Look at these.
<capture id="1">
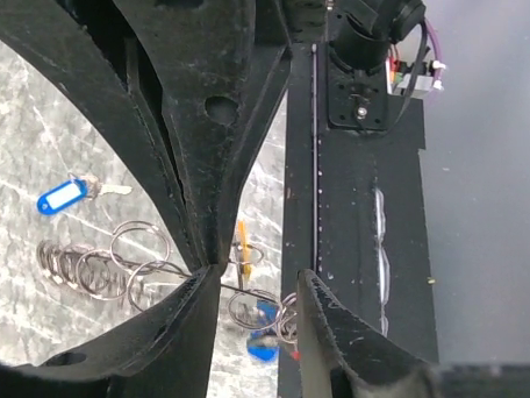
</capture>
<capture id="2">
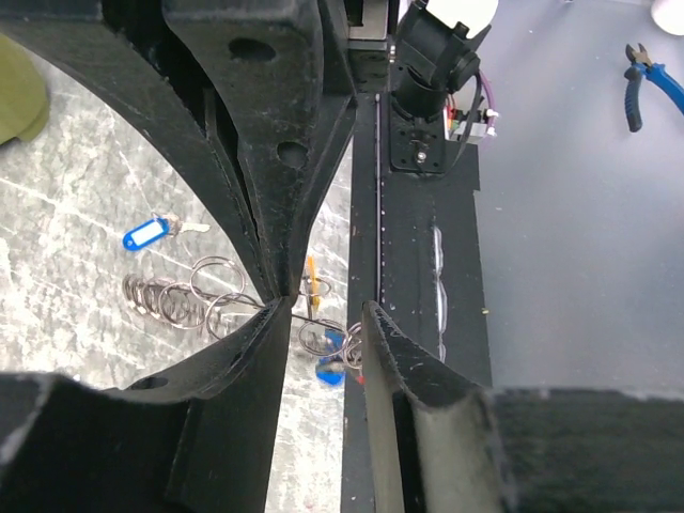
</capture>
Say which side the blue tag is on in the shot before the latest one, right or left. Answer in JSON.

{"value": "left"}

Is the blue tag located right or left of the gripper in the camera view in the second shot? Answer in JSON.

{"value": "left"}

